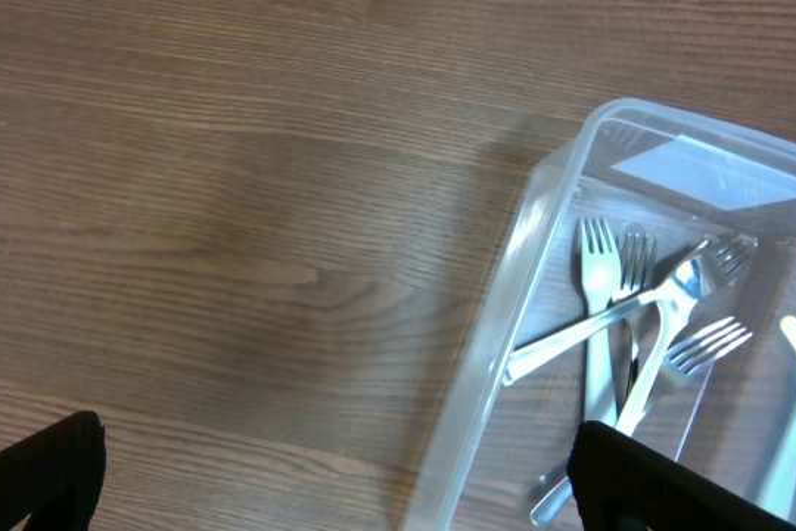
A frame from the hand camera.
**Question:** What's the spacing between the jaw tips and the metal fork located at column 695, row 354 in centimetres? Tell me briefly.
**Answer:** 33.4 cm in a straight line.

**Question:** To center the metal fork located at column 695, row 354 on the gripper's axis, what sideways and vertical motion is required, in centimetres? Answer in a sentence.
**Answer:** Move 24.1 cm right and 12.4 cm down.

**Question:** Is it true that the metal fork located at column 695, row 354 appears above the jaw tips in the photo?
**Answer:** Yes.

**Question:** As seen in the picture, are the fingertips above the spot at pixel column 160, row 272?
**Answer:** No.

